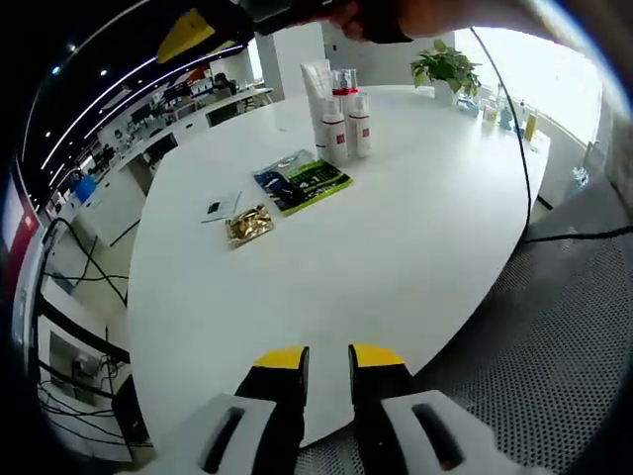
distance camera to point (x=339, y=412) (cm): 12.7
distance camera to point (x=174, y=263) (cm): 24.6
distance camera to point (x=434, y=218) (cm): 24.0
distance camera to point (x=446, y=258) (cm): 20.2
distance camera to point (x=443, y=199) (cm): 26.2
